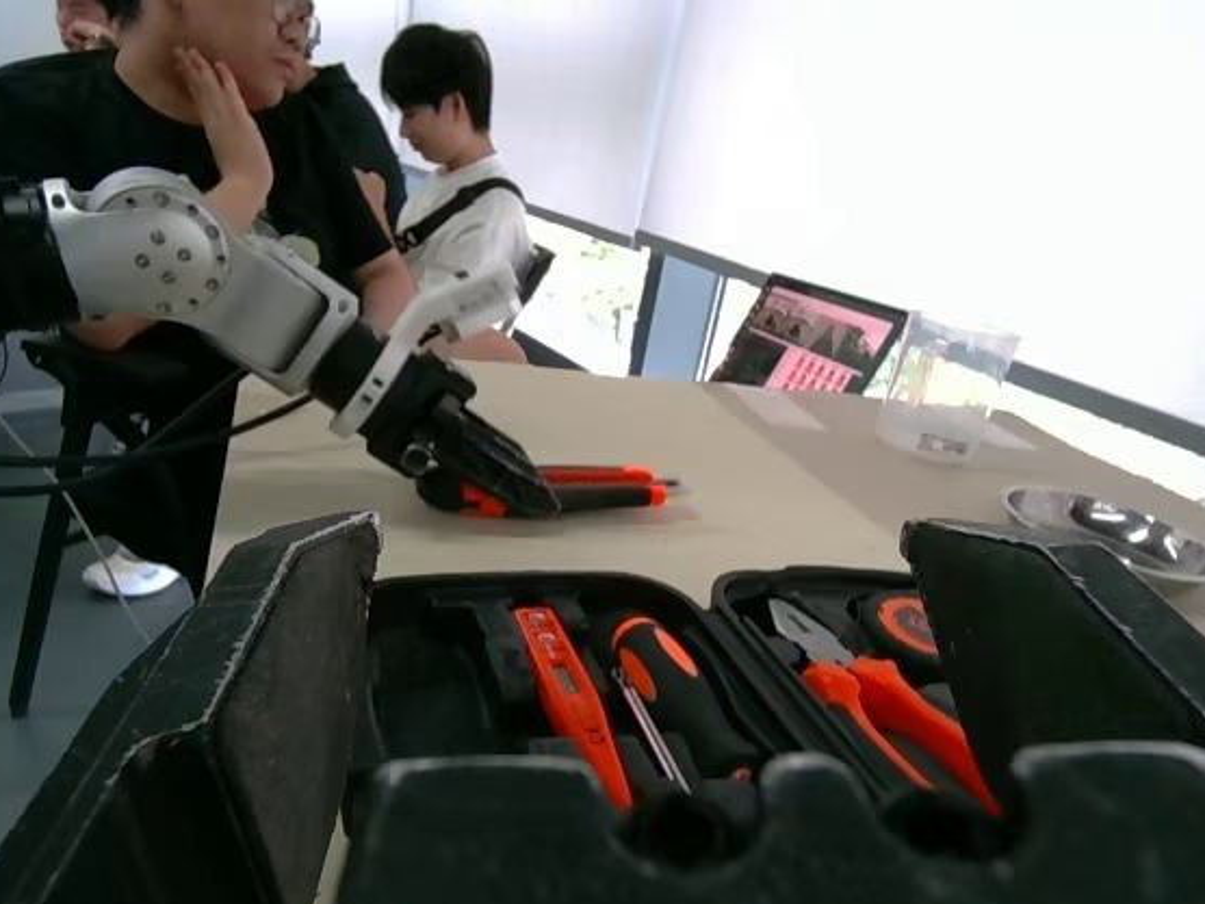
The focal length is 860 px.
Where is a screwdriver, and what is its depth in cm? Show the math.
Position in the image: (653, 660)
Edge pixels: (656, 720), (710, 683)
Size in pixels = sqrt((710 - 656)**2 + (720 - 683)**2) = 65 px
True size ~ 2.4 cm
Depth = focal length * true size / size in pixels = 860 * 2.4 / 65 = 31.8 cm
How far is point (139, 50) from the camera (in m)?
0.882
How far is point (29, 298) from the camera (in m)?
0.344
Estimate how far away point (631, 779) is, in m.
0.263
